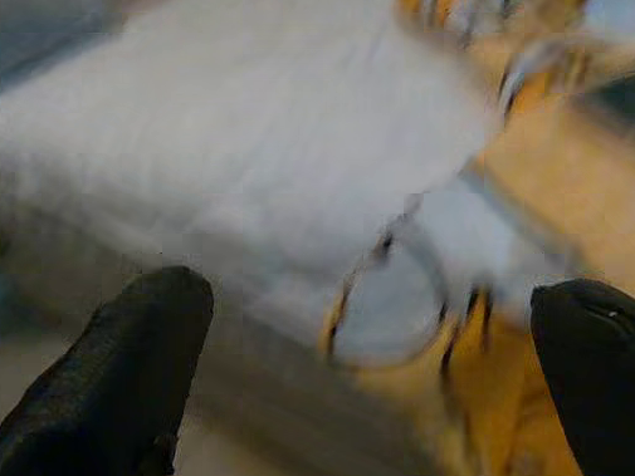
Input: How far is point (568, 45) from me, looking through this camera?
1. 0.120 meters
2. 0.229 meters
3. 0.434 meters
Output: 3. 0.434 meters
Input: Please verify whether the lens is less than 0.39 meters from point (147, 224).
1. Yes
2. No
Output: 2. No
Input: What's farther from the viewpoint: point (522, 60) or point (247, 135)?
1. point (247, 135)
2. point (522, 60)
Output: 1. point (247, 135)
